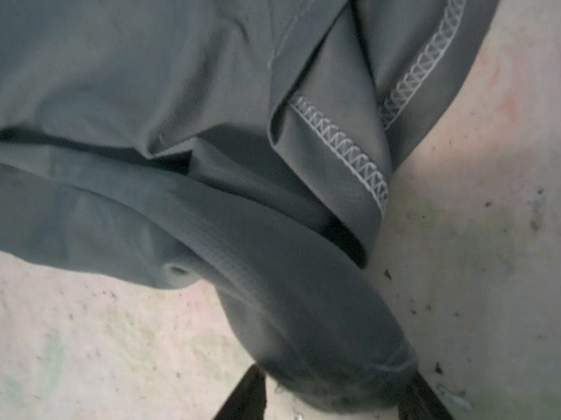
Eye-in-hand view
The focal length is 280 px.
The depth of the point at (377,96) is 3.4 inches.
Relative to the camera, the point at (176,313) sits at a depth of 5.3 inches.
The image puts the point at (370,98) at a depth of 3.3 inches.
In camera coordinates, the point at (76,305) has a depth of 6.5 inches.
